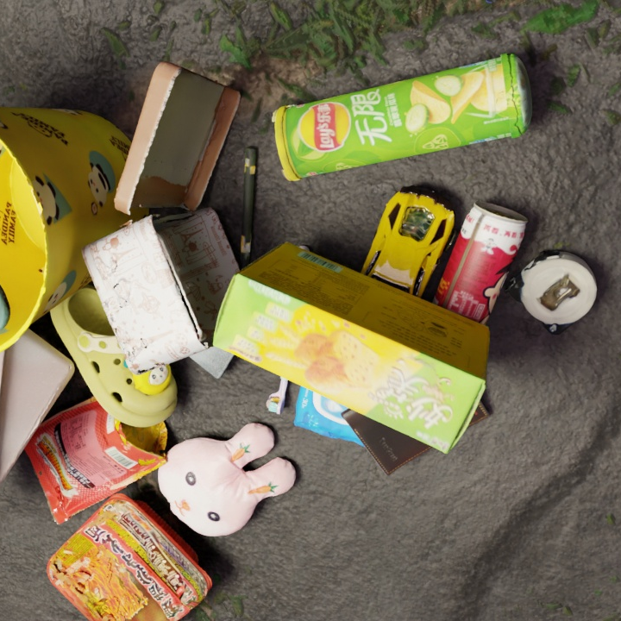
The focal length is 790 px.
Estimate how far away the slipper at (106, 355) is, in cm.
88.2
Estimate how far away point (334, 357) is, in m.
0.646
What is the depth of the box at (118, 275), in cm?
74.8
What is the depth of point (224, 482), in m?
0.887
